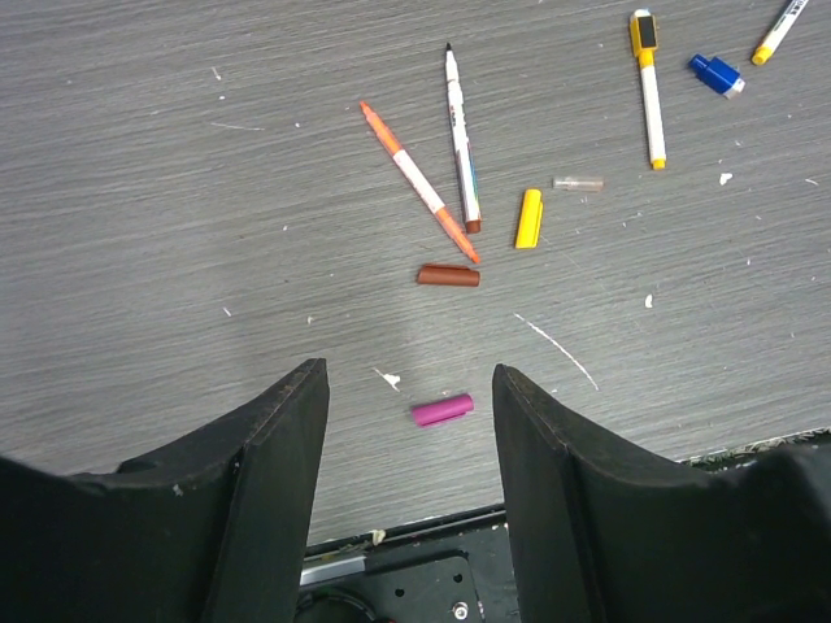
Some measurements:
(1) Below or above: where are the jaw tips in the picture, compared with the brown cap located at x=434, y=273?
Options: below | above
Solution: below
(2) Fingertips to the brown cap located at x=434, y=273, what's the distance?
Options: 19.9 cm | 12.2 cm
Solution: 19.9 cm
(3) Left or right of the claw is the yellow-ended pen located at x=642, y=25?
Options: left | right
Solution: right
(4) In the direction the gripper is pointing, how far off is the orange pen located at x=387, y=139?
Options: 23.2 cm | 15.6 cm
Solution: 23.2 cm
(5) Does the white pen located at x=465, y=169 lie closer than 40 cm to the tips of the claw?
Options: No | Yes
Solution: Yes
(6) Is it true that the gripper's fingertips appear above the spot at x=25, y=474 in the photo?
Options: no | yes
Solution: yes
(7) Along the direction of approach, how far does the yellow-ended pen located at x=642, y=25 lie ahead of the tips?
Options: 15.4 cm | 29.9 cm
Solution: 29.9 cm
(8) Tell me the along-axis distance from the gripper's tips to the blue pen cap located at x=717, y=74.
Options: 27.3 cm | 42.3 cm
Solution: 27.3 cm
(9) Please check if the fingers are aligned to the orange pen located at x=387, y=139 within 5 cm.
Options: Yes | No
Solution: No
